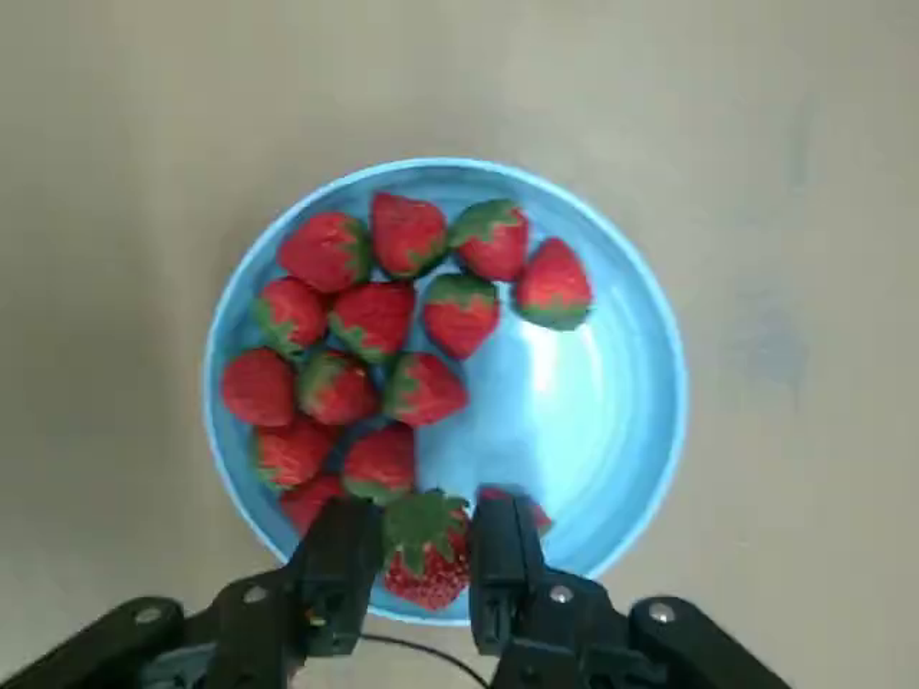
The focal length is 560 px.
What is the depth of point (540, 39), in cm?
22.3
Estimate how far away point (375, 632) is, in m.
0.276
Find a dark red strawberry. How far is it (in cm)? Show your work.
Position in the image: (490, 236)
Endpoints: (488, 201), (488, 279)
Apparent size = 279 - 201 = 78 px
Physical size ≈ 2.9 cm
Depth = focal length * physical size / apparent size = 560 * 2.9 / 78 = 20.8 cm
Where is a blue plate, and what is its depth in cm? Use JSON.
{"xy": [572, 419], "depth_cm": 24.6}
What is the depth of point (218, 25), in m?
0.226
